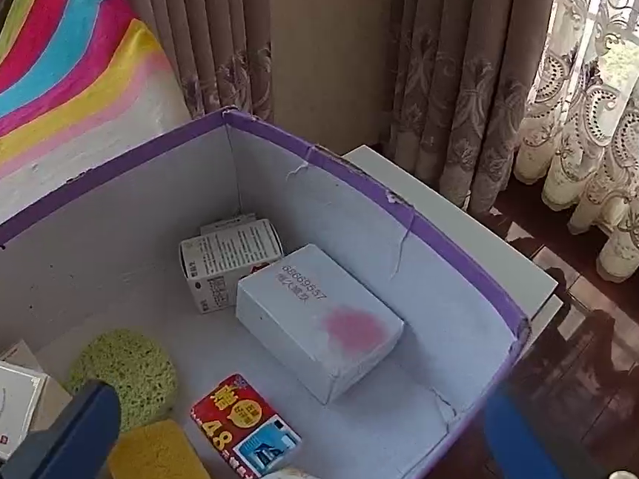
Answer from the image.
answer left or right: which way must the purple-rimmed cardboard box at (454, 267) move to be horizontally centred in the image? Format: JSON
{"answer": "left"}
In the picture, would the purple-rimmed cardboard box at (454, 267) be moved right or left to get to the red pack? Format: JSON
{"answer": "left"}
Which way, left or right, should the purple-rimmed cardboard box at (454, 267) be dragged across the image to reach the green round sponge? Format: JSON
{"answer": "left"}
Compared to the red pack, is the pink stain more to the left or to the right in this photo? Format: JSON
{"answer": "right"}
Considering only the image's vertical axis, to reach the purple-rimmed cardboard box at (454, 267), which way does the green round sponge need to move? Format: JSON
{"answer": "up"}
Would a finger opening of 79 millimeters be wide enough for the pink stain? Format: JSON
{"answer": true}
